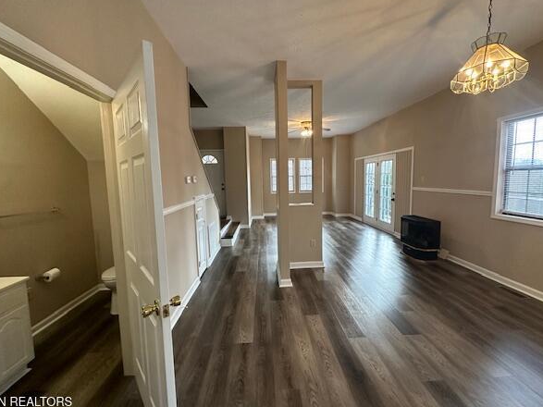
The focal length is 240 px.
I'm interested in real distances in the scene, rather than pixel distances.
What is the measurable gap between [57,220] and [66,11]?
205cm

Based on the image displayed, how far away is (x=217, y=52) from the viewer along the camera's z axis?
2562 mm

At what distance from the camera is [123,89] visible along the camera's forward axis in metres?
1.24

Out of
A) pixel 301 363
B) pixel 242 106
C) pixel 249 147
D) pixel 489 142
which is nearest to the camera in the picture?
pixel 301 363

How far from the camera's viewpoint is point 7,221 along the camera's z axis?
194 centimetres

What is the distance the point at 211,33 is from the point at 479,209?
161 inches

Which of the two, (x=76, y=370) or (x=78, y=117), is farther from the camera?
(x=78, y=117)

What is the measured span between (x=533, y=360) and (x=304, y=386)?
1.76m

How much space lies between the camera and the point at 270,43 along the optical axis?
2.44 m

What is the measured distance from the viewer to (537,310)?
241cm

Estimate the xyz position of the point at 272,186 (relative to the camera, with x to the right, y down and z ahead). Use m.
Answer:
(0.04, -0.62, 8.33)

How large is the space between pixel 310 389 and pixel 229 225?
15.0 feet

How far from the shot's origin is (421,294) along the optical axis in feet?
9.16

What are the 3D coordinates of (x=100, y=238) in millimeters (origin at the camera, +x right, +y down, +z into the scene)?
(-2082, 418, 2887)

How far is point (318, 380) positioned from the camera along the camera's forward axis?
1.67m

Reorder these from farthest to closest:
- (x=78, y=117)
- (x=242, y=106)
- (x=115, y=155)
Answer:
1. (x=242, y=106)
2. (x=78, y=117)
3. (x=115, y=155)

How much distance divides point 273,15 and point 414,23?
1.33 meters

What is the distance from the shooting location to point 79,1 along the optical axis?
1220 mm

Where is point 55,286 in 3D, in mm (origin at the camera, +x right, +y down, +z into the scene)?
(-2135, 814, 2351)

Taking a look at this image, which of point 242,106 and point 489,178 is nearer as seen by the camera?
point 489,178

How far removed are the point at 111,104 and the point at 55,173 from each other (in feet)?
4.88

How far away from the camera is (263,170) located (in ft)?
26.8

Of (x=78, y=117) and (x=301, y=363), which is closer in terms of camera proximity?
(x=301, y=363)
